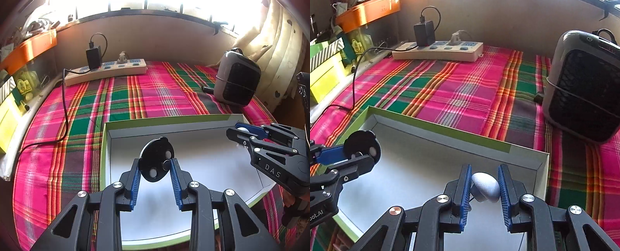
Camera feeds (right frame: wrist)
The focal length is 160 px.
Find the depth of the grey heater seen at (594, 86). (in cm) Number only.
12.2

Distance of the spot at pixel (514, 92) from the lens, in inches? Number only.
9.9

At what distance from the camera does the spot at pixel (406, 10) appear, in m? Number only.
0.448

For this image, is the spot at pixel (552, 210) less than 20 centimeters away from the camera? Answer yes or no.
Yes

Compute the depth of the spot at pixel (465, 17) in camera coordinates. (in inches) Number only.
16.3

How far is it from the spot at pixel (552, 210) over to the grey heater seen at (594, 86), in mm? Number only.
140

